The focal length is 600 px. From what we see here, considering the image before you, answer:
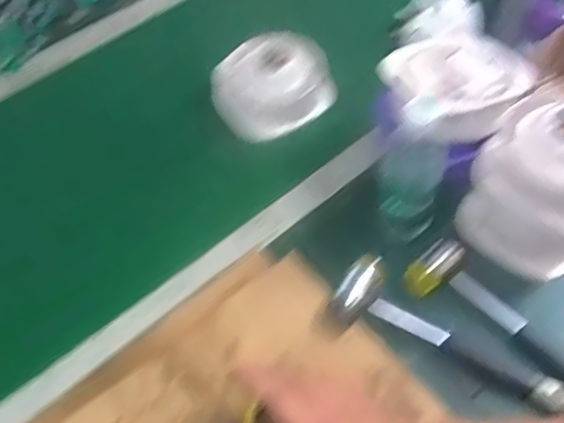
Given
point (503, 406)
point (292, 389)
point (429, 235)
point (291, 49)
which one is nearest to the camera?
point (292, 389)

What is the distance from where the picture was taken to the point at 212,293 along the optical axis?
2.127 feet

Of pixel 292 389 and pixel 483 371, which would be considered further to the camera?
pixel 483 371

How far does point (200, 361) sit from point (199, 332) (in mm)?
31

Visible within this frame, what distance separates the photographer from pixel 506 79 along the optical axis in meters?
0.665

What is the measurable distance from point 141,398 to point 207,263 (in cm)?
15.9

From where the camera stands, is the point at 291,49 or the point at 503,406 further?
the point at 291,49

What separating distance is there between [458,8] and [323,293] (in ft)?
1.636

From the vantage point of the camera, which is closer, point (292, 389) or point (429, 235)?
point (292, 389)

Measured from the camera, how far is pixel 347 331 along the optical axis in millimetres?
610

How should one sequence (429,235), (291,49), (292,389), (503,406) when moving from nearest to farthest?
(292,389), (503,406), (429,235), (291,49)

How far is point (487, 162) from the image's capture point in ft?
2.002

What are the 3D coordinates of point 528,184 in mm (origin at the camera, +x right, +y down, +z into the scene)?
(248, -27, 599)

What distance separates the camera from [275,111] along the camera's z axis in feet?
2.580

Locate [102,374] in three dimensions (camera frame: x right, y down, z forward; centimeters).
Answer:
(-18.2, 16.5, 60.7)

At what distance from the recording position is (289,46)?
782mm

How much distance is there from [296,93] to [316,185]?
161 millimetres

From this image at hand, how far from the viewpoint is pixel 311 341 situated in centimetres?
60.5

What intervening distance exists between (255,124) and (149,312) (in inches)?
11.44

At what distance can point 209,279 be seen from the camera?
658mm

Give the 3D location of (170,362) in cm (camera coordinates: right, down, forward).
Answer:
(-11.2, 15.2, 60.1)

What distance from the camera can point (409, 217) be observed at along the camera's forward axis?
0.623m

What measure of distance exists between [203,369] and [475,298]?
287 millimetres
